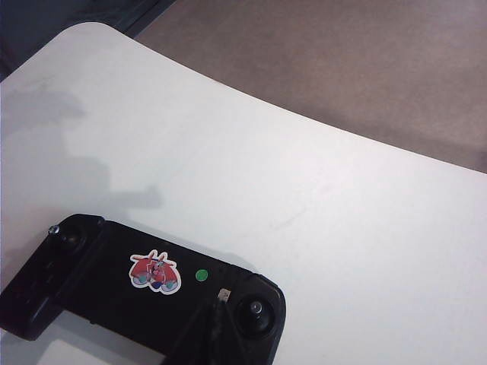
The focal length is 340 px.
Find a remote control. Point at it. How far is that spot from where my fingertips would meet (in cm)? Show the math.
Where the fingertips would meet: pixel (215, 315), depth ≈ 9.6 cm
Remote control: pixel (115, 292), depth ≈ 28.2 cm
Forward = object depth - fingertip depth = 28.2 - 9.6 = 18.6 cm
Right of the fingertips ≈ -9.9 cm
Down from the fingertips ≈ 5.3 cm
Distance = √(forward² + right² + down²) = √(18.6² + (-9.9)² + 5.3²) = 21.7 cm
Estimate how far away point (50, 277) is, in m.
0.283
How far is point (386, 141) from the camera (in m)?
1.106
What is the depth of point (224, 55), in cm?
134.9
